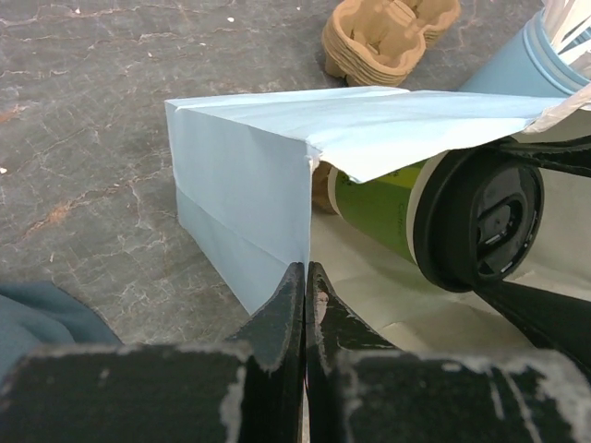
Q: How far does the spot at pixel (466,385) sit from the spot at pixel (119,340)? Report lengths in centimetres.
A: 33 cm.
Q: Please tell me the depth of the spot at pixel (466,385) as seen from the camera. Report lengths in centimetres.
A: 3 cm.
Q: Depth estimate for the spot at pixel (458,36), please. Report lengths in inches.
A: 24 in.
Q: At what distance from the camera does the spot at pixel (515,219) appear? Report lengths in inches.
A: 8 in.
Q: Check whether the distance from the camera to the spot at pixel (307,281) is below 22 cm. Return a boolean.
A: True
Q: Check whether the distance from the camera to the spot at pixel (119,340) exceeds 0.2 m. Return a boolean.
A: True
